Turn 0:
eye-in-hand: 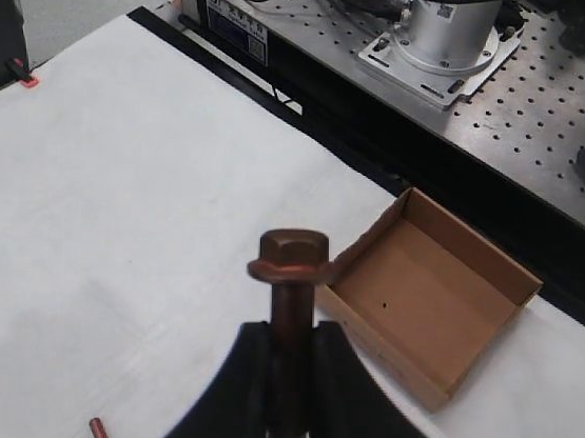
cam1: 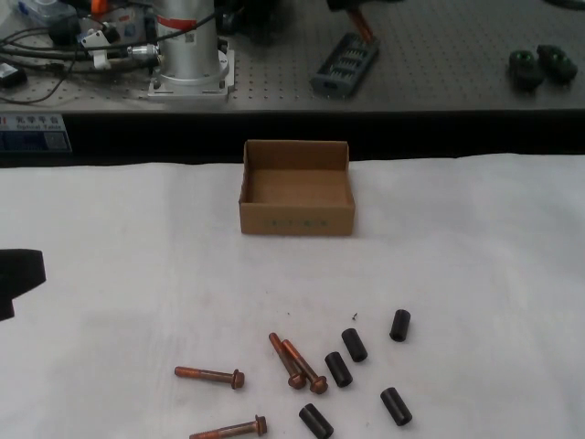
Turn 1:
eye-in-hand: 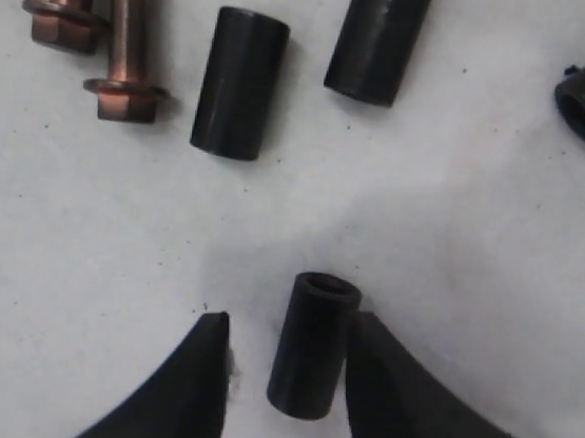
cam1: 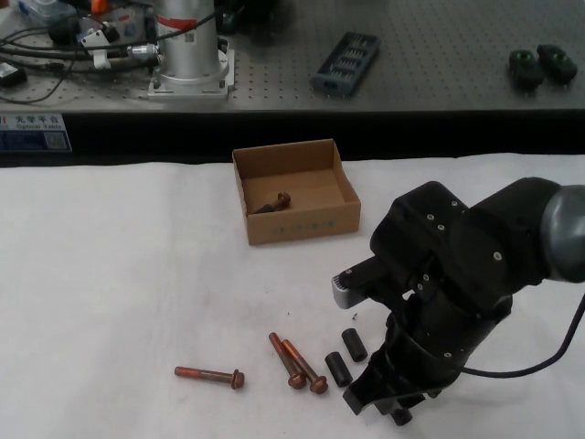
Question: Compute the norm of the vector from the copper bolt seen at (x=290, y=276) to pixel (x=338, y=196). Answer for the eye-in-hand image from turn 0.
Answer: 476 millimeters

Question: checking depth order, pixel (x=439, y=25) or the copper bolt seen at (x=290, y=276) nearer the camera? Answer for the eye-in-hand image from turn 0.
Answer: The copper bolt seen at (x=290, y=276) is the nearer one.

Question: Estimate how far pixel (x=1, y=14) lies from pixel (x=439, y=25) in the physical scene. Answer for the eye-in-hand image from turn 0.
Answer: It comes to 603 millimeters.

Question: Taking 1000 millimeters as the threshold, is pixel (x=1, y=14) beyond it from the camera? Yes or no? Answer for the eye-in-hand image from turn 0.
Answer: no

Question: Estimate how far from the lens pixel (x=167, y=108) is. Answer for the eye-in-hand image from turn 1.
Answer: It's about 140 millimeters away.

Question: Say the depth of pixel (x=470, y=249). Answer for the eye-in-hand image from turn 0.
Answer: Roughly 514 millimeters.

